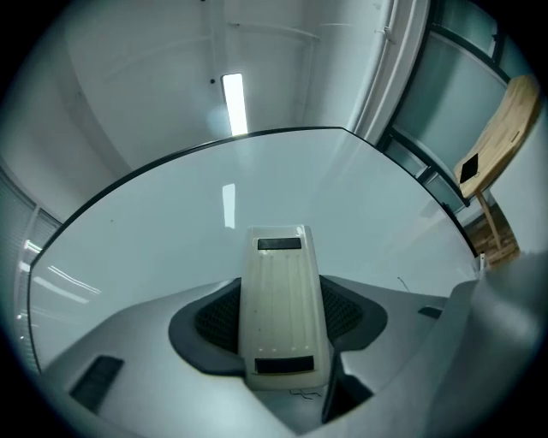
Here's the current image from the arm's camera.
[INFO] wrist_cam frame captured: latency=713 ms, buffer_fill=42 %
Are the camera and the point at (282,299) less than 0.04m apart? No.
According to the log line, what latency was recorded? 713 ms
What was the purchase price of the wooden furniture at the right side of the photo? The photo cannot show this.
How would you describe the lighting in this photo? The scene is lit by a bright elongated ceiling light, which is reflected in the glossy white surface.
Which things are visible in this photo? The photo shows a glossy white board, a pale ribbed block with dark strips, dark gripper parts, a ceiling light and a piece of wooden furniture.
